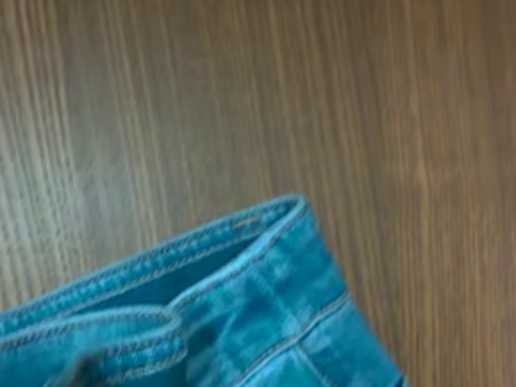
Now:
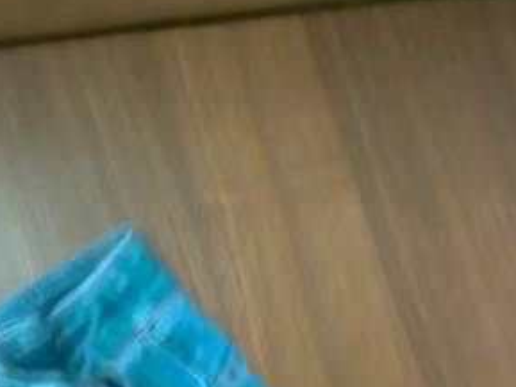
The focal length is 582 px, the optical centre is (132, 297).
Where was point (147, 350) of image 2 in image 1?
[292, 363]
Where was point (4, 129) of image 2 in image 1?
[151, 34]
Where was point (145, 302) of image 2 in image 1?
[305, 301]
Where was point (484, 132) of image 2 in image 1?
out of view
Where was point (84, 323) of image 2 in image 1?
[220, 315]
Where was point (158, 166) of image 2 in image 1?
[344, 117]
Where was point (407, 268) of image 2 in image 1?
out of view
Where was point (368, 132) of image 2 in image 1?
out of view
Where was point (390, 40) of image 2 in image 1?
out of view
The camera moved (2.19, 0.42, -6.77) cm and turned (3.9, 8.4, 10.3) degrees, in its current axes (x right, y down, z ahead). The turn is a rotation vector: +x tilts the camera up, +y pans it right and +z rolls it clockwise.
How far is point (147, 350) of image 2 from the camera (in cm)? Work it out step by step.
Match in image 1: (292, 363)
Lens distortion: small
With the camera's turn undone = (292, 363) rotated by (-3.9, -8.4, -10.3) degrees = (217, 379)
Parallax in x = 217 - 147 = 70 px
Pixels from centre = 217 - 132 = 85 px
Depth = (focal length * move right - pixels from centre * move ahead) / parallax = (582 * 2.19 - 85 * (-6.77)) / 70 = (1274.58 - (-575.45)) / 70 = 1850.03 / 70 = 26.4 cm
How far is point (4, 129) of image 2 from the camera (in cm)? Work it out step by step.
Match in image 1: (151, 34)
Lens distortion: small
With the camera's turn undone = (151, 34) rotated by (-3.9, -8.4, -10.3) degrees = (23, 86)
Parallax in y = 86 - 129 = -43 px
Pixels from centre = 86 - 297 = -211 px
Depth = (focal length * move down - pixels from centre * move ahead) / parallax = (582 * 0.42 - (-211) * (-6.77)) / (-43) = (244.44 - 1428.47) / (-43) = -1184.03 / (-43) = 27.5 cm
